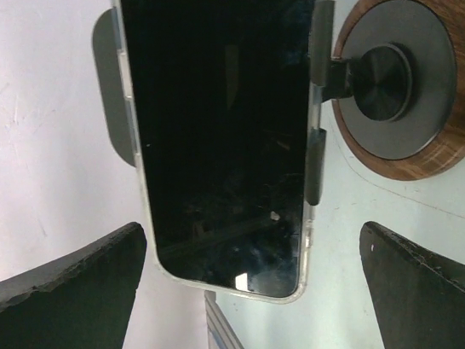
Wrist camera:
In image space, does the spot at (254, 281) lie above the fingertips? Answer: no
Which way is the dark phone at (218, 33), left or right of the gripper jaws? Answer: left
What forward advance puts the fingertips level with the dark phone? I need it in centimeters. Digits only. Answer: 3.8
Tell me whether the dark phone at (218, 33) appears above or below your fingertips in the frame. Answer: above
